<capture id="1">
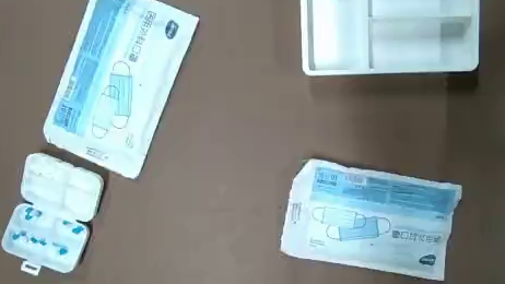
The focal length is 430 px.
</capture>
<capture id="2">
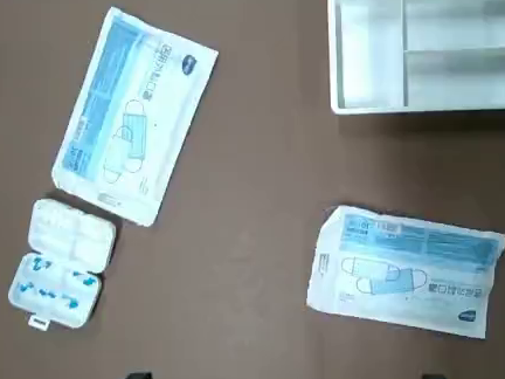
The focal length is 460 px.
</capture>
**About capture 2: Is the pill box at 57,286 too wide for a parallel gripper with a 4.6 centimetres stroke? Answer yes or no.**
yes

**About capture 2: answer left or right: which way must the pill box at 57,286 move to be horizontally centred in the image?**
right

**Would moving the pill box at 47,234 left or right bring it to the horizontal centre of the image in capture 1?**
right

